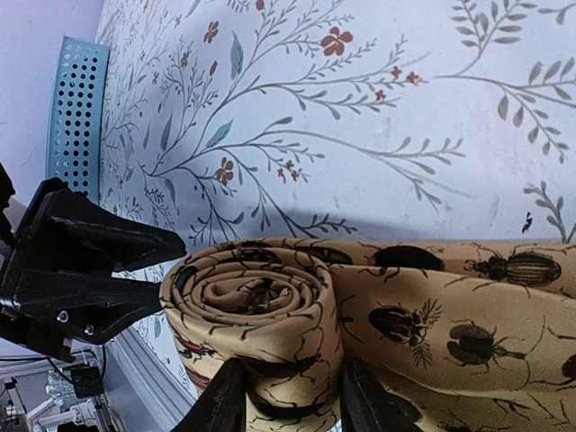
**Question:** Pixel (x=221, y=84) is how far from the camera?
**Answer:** 0.162 metres

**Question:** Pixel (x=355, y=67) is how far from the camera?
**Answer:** 0.103 metres

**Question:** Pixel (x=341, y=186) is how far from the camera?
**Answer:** 0.111 metres

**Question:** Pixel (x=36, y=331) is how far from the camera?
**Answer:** 0.124 metres

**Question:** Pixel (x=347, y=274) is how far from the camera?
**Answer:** 0.097 metres

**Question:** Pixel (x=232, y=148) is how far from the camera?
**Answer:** 0.156 metres

